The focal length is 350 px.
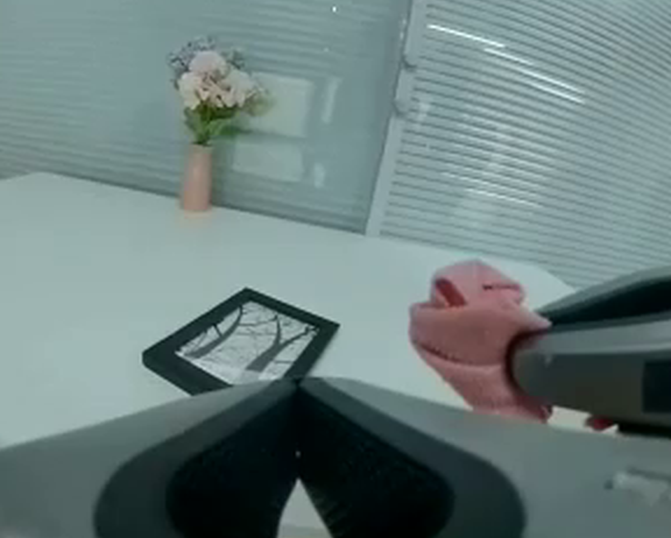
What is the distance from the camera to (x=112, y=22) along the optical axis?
532mm

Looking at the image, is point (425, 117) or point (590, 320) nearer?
point (590, 320)

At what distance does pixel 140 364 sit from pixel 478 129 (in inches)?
28.01

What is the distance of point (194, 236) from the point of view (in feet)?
1.661

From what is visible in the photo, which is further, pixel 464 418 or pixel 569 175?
pixel 569 175

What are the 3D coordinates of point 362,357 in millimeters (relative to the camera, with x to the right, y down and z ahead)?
(25, 82, 333)

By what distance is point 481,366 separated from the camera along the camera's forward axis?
13.9 centimetres

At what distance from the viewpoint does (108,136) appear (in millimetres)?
629

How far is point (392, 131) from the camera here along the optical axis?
0.652m

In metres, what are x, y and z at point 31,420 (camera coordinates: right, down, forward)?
(-0.180, 0.104, 0.167)

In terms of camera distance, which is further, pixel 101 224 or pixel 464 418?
pixel 101 224

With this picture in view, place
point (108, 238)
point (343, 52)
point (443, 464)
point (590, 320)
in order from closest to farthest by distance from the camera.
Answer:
point (443, 464), point (590, 320), point (108, 238), point (343, 52)

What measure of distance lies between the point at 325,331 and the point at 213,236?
27.9cm

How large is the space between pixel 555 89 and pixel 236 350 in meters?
0.801

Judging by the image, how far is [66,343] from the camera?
0.765 ft

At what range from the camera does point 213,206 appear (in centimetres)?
68.6

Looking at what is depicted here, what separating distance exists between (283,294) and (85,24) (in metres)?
0.744

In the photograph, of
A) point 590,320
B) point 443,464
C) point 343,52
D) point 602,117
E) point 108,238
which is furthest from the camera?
point 602,117

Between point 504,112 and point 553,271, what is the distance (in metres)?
0.392

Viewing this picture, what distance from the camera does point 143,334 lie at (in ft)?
0.907

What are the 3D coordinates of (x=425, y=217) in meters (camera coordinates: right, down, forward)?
(0.190, -0.104, 0.733)

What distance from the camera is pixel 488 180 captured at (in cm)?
71.1

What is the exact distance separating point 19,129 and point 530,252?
4.124ft
